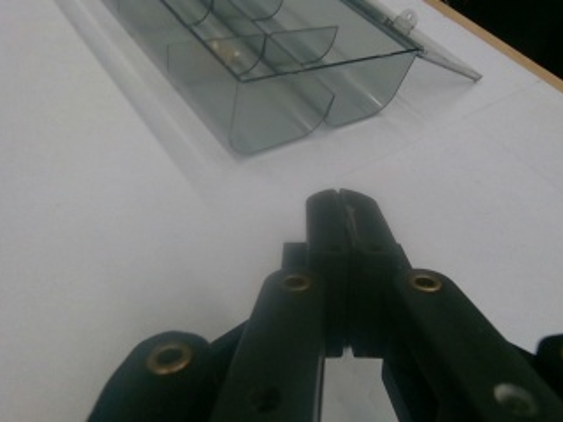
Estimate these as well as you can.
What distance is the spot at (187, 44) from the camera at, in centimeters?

17.4 centimeters from the camera.

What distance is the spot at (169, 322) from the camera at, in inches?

Close to 5.1 inches.

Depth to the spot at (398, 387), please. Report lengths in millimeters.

I'd say 69 millimeters.

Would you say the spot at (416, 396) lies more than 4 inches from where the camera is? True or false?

false

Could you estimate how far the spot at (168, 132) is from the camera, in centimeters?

About 18.9 centimeters from the camera.

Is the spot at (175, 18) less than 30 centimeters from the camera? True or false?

true

